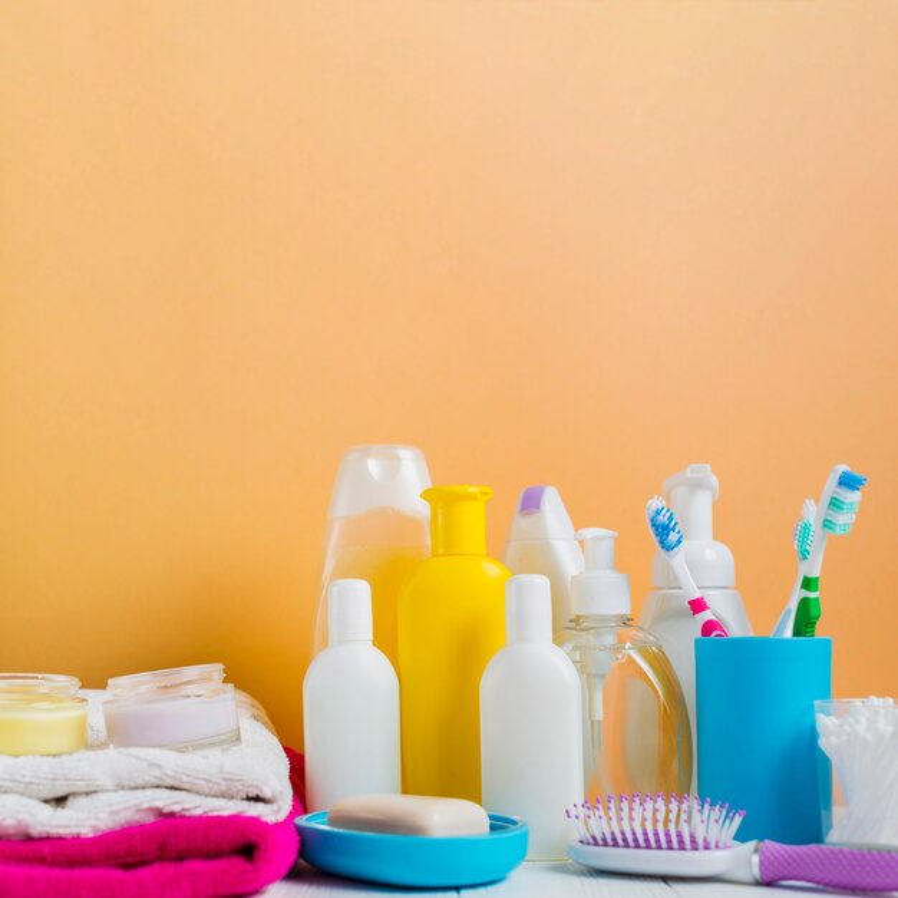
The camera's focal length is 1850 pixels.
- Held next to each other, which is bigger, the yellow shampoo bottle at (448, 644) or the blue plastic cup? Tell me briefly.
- I'd go with the yellow shampoo bottle.
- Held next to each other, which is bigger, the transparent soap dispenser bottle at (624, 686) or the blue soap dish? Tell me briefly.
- I'd go with the transparent soap dispenser bottle.
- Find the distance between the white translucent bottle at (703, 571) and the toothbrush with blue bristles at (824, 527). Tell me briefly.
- Roughly 9.4 cm.
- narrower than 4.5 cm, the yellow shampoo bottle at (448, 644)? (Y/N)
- N
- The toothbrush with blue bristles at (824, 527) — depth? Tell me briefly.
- It's 104.7 cm away.
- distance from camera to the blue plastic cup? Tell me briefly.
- Estimated at 101.3 cm.
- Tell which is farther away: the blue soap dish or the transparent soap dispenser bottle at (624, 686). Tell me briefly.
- The transparent soap dispenser bottle is the more distant one.
